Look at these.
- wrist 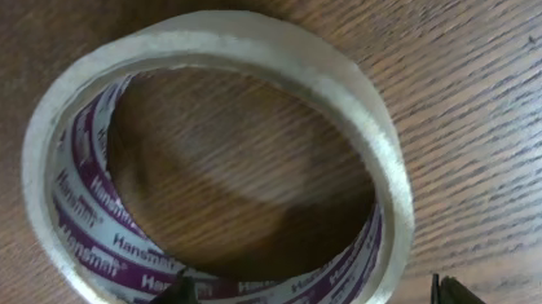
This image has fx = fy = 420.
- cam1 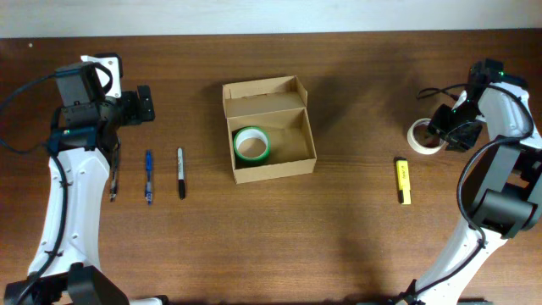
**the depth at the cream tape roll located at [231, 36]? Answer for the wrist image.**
7.5 centimetres

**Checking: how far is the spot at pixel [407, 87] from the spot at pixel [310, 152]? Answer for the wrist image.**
3.1 centimetres

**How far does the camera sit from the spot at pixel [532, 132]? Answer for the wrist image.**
10.1 centimetres

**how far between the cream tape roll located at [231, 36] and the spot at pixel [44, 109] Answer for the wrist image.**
4.4 centimetres

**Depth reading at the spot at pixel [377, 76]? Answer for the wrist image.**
10.2 centimetres

